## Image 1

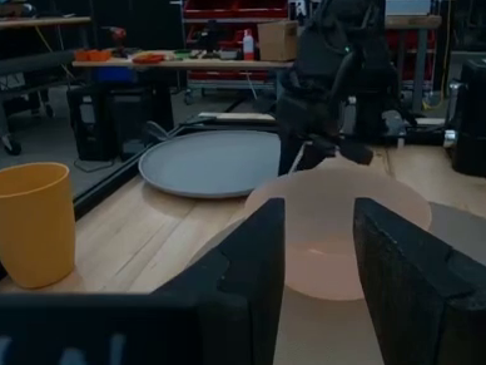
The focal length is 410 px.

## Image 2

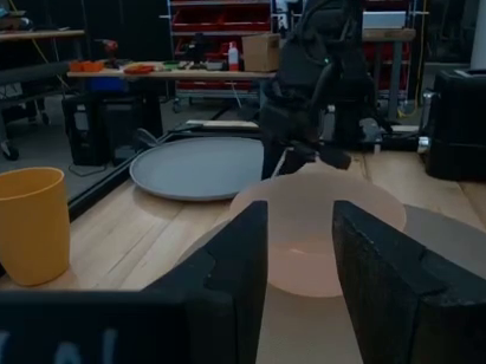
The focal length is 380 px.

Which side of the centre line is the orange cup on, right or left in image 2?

left

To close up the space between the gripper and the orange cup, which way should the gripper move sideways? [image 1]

left

